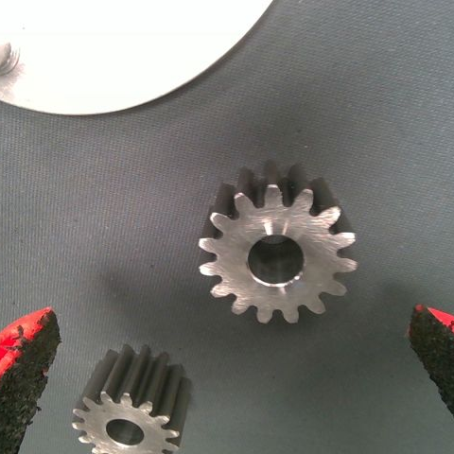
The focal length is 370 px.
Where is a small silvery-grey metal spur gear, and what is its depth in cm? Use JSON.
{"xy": [131, 407], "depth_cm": 13.0}
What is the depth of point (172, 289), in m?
0.137
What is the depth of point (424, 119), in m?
0.102
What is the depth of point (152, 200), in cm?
12.3
